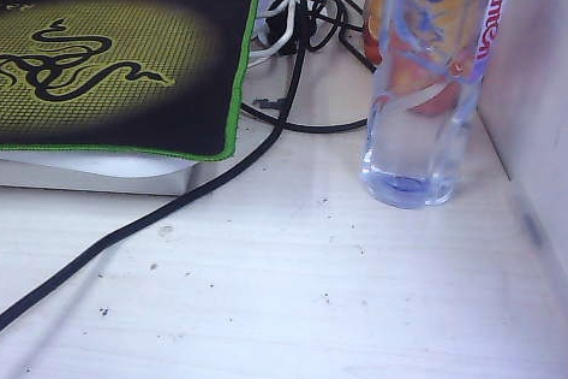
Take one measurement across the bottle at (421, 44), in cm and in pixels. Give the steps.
Real span ~ 5.4 cm
Endpoints: (381, 37), (487, 58)
Span in pixels = sqrt((487 - 381)**2 + (58 - 37)**2) = 108 px
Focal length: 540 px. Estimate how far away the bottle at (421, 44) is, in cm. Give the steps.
Distance from the camera = focal length * real span / span in pixels = 540 * 5.4 / 108 = 27.0 cm
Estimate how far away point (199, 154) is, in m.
0.27
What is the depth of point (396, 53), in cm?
29.0
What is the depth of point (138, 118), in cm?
30.2
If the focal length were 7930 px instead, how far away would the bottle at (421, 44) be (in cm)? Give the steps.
Distance from the camera = focal length * real span / span in pixels = 7930 * 5.4 / 108 = 396.5 cm
